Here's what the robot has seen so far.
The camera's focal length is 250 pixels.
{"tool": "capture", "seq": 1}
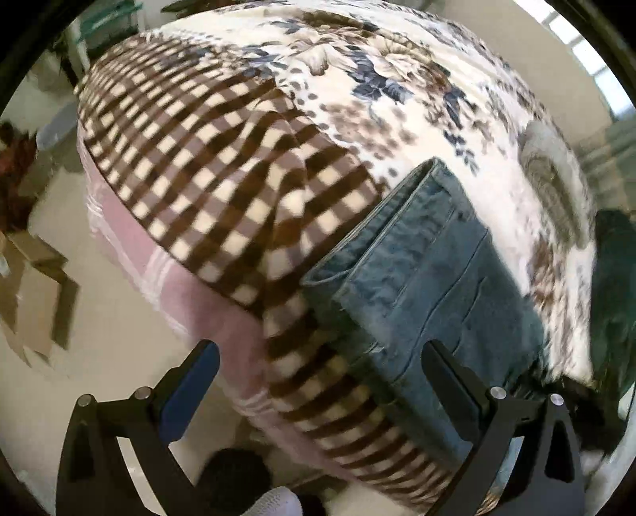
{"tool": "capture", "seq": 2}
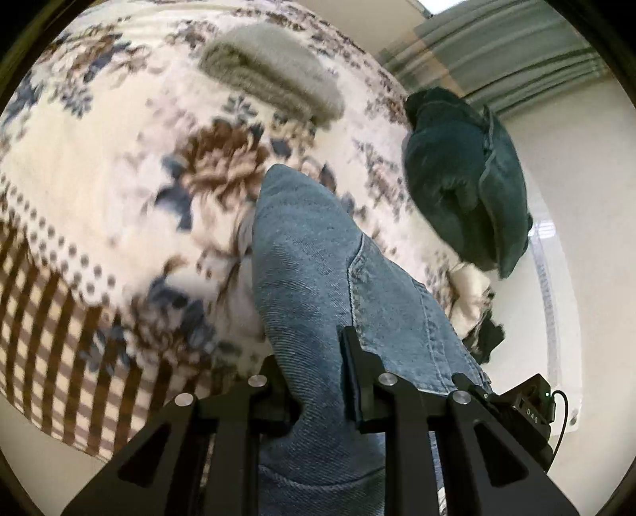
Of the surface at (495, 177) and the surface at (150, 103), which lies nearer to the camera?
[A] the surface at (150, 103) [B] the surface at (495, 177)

[A]

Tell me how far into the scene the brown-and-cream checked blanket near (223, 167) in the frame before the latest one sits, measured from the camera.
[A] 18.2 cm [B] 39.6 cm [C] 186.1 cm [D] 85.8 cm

[A]

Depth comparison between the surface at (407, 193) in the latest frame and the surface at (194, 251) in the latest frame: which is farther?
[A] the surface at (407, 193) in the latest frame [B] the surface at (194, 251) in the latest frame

[A]

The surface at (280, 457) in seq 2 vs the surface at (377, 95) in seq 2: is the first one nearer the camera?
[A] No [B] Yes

[B]

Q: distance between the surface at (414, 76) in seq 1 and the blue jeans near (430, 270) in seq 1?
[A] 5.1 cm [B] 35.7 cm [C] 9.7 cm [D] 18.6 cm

[B]

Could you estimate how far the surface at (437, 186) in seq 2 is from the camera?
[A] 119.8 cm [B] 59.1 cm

[B]

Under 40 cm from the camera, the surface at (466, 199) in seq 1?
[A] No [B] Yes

[B]

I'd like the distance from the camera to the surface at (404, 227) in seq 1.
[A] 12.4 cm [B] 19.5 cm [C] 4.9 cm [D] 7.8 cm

[B]

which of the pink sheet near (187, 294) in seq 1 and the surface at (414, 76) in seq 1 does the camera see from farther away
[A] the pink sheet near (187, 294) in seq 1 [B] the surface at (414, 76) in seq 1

[B]

